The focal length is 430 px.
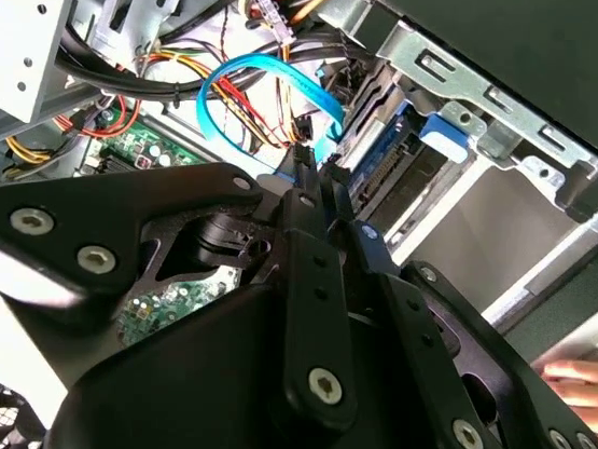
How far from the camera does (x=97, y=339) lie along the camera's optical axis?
2.68 inches

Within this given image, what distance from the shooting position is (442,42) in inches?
4.98

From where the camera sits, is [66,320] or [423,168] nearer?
[66,320]

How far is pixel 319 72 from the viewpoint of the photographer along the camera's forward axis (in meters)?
0.280

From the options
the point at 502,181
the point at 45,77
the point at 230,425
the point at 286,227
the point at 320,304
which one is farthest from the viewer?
the point at 502,181

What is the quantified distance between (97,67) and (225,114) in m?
0.104

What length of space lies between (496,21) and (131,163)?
27.7 cm

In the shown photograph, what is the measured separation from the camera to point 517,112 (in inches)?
5.29

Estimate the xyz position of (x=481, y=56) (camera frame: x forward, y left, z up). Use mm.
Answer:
(124, -53, 49)

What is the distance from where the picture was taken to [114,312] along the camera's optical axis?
70 mm

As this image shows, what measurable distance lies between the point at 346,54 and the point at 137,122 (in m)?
0.171

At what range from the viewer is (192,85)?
0.252 m

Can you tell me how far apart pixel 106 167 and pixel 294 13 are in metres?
0.254

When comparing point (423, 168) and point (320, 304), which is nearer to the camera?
point (320, 304)

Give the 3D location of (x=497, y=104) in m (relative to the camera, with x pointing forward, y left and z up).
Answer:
(0.134, -0.062, 0.038)

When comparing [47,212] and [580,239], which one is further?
[580,239]

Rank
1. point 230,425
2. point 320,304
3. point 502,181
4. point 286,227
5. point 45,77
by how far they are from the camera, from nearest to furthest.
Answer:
point 230,425 < point 320,304 < point 286,227 < point 45,77 < point 502,181

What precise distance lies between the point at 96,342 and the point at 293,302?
0.034 meters

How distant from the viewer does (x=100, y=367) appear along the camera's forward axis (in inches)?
2.39

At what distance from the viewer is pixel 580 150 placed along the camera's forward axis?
13.7 centimetres

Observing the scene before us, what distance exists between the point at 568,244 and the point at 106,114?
0.297m

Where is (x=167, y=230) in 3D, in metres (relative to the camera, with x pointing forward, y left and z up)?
(0.093, 0.029, -0.001)

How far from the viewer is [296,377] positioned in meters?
0.064
